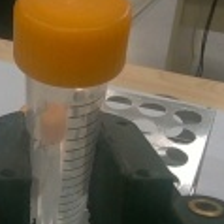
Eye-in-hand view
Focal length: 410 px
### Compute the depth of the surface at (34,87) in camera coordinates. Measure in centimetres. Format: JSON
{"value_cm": 7.6}

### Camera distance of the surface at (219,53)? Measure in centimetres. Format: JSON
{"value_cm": 223.4}

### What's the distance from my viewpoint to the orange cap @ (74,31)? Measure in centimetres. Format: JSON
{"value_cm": 6.7}

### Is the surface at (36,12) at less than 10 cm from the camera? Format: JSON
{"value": true}

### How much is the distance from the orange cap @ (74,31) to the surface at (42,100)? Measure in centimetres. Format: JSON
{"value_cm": 1.6}

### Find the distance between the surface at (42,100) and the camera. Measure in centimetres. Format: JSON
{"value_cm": 7.7}

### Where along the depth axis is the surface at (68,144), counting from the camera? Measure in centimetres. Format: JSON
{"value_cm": 8.3}

